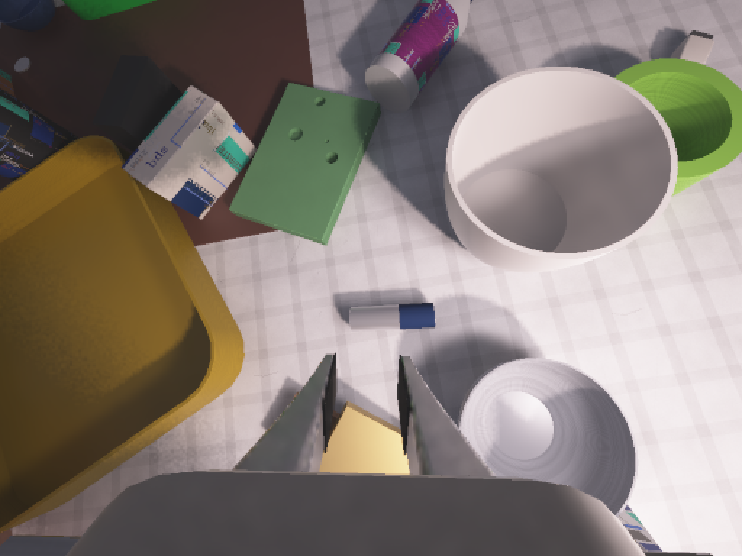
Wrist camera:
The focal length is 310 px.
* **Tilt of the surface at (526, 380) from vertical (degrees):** 47 degrees
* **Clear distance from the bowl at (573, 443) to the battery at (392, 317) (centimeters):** 5.1 centimetres
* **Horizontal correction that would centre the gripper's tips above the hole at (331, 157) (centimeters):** 19.3 centimetres
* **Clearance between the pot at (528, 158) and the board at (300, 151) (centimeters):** 9.4 centimetres
